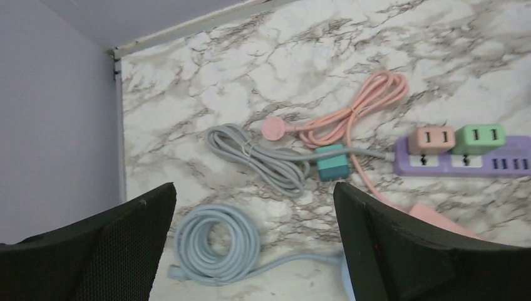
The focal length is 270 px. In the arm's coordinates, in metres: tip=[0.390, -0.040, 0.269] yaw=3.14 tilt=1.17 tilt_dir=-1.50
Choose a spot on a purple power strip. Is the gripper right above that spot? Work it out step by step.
Purple power strip: at (506, 162)
Going straight down, the gripper lands at: (293, 216)
Gap right in the image ~ 0.266 m
Gap up in the image ~ 0.056 m
Image right, in the arm's axes = (cos(yaw), sin(yaw)) = (cos(3.14), sin(3.14)) = (-1.000, 0.002)
Image up, in the arm's axes = (-sin(yaw), cos(yaw)) = (-0.002, -1.000)
Move = gap right * image right + gap up * image up = 0.266 * (-1.000, 0.002) + 0.056 * (-0.002, -1.000) = (-0.266, -0.055) m
Target = tip + move = (0.390, -0.040) + (-0.266, -0.055) = (0.124, -0.095) m
Distance to move = sqrt((-0.266)**2 + (-0.055)**2) = 0.272 m
Lined up (within 0.02 m)? 0.272 >= 0.02, so no
